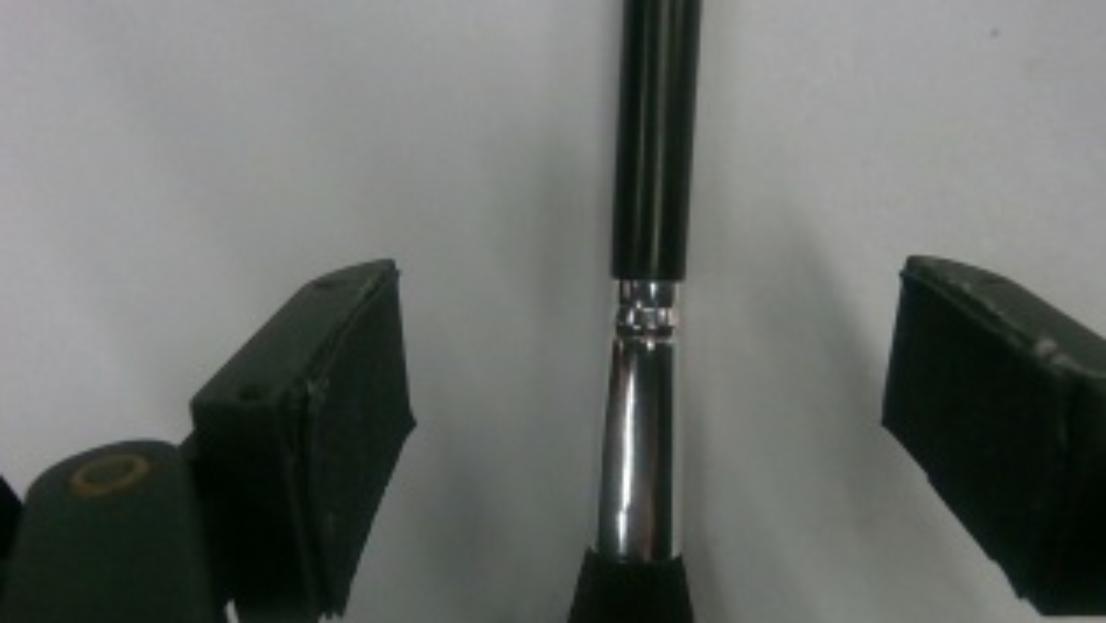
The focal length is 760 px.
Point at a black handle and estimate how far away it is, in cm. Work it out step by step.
Position in the image: (652, 71)
Endpoints: (620, 94), (693, 97)
Size in the image = sqrt((693 - 620)^2 + (97 - 94)^2) = 73 px
Real size: about 1.1 cm
Distance = focal length * real size / size in the image = 760 * 1.1 / 73 = 11.5 cm
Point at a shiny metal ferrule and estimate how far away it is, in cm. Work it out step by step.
Position in the image: (638, 519)
Endpoints: (638, 281), (638, 558)
Size in the image = 558 - 281 = 277 px
Real size: about 4.4 cm
Distance = focal length * real size / size in the image = 760 * 4.4 / 277 = 12.1 cm
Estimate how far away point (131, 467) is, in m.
0.068
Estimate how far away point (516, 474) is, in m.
0.132
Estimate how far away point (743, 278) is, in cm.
12.3
